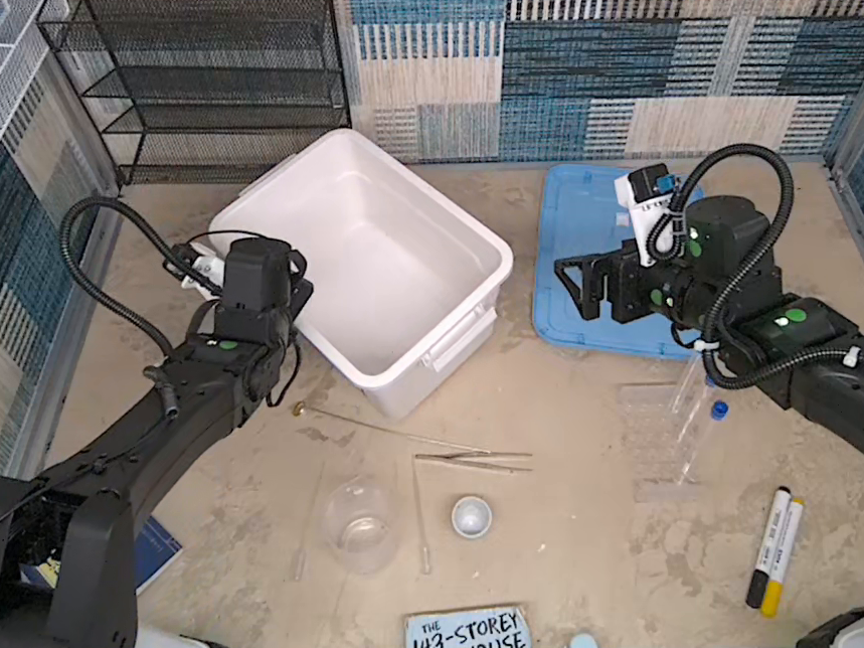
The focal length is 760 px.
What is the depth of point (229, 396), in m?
0.611
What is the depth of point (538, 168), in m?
1.268
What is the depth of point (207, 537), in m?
0.857
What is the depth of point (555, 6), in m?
1.070
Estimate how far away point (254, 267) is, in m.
0.678
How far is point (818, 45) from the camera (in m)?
1.131
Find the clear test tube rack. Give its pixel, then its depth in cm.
(668, 458), 90.9 cm
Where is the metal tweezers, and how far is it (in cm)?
(480, 459), 91.8 cm
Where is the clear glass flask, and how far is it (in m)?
(363, 522), 0.885 m
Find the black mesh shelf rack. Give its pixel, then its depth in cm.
(161, 51), 110.6 cm
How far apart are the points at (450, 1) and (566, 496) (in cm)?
66.5
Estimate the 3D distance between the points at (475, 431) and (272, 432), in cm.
25.2
